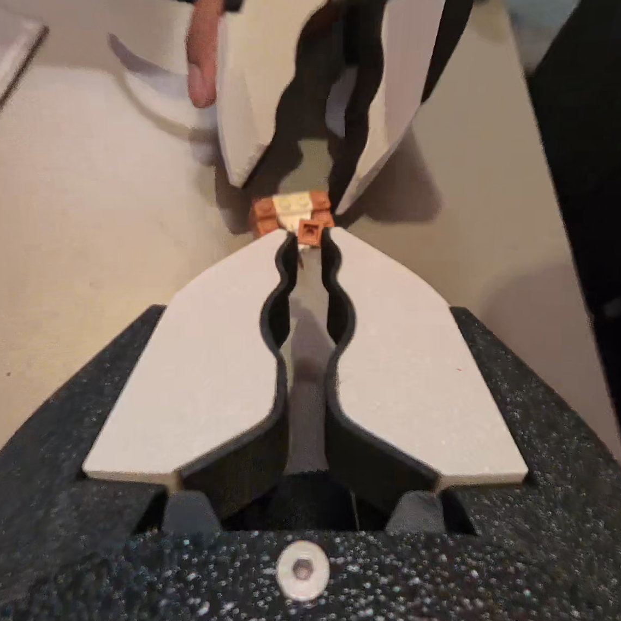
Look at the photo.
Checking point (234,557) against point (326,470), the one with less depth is point (234,557).
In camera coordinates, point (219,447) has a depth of 7 centimeters.
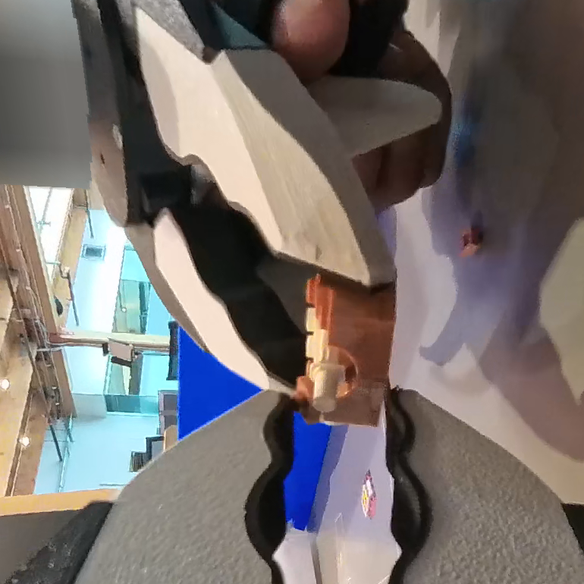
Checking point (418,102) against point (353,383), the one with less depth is point (353,383).
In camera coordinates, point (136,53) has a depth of 18 centimeters.
